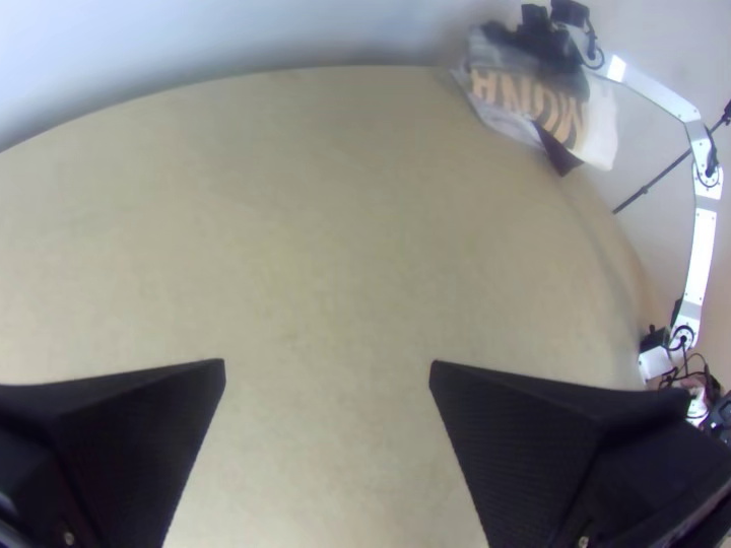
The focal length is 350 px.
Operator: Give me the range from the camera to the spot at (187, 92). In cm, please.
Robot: 32.3 cm.
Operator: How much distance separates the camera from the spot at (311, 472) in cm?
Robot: 21.4 cm.
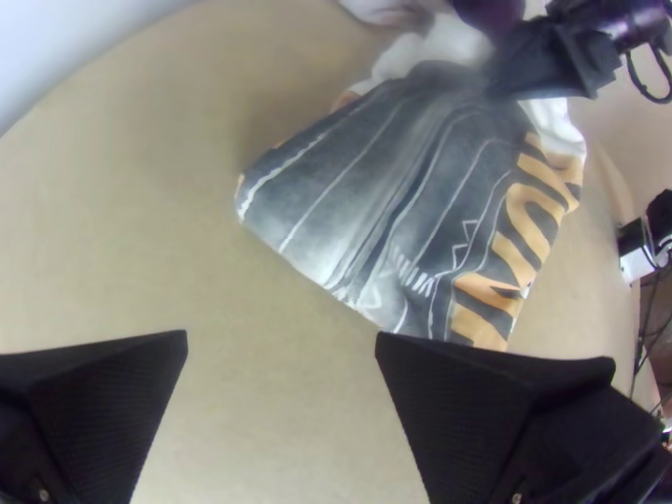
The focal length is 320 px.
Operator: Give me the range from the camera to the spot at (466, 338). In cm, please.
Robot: 16.3 cm.
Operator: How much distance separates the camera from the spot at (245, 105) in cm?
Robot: 22.8 cm.
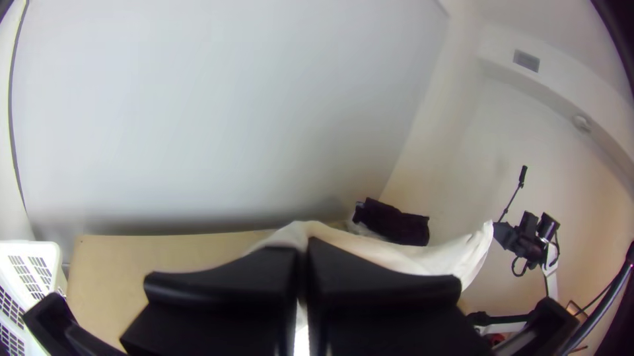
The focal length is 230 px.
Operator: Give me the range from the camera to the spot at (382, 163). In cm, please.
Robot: 118.2 cm.
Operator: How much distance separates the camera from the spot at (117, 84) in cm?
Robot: 44.8 cm.
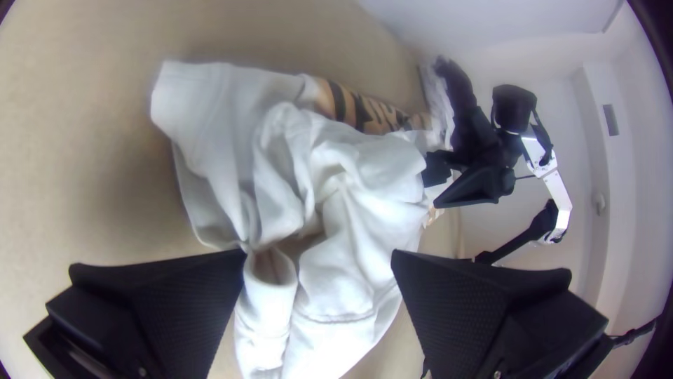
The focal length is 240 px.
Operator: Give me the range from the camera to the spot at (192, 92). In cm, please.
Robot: 9.2 cm.
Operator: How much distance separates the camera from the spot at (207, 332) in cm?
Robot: 6.7 cm.
